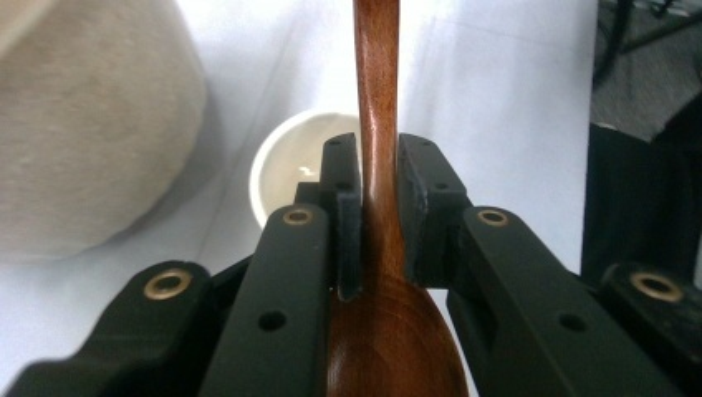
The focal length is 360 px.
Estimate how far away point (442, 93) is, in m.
0.228
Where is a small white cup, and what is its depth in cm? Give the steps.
Position in the image: (288, 154)
Edges: (251, 191), (352, 114)
Span in pixels = √((352 − 251)² + (191 − 114)²) = 127 px
True span ≈ 5.1 cm
Depth = focal length × true span ÷ span in pixels = 360 × 5.1 ÷ 127 = 14.5 cm
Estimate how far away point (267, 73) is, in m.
0.232
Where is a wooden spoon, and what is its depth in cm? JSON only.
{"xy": [393, 354], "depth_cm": 8.6}
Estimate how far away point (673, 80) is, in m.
1.031
